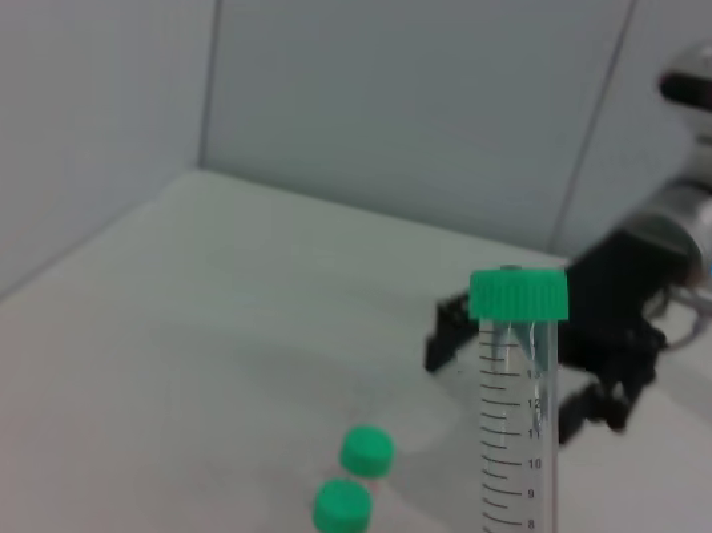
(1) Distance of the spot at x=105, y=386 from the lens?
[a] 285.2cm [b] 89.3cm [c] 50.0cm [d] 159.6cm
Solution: c
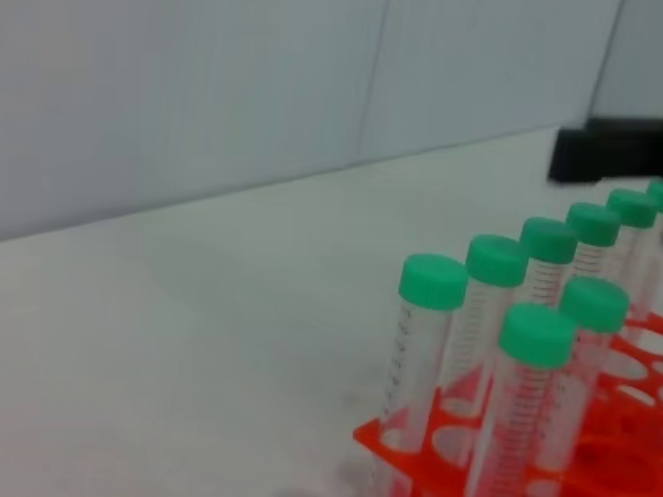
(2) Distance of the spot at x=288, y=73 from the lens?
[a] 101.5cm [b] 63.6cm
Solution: b
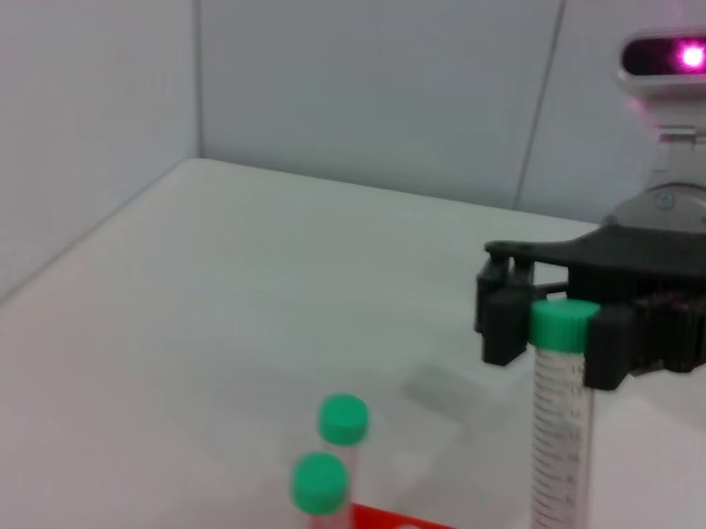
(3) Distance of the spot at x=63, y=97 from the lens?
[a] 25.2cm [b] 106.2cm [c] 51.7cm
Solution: c
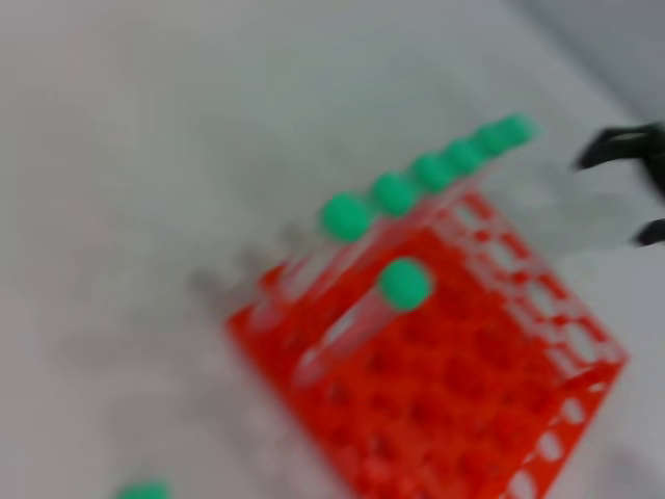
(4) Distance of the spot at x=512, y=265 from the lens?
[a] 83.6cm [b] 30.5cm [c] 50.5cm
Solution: c
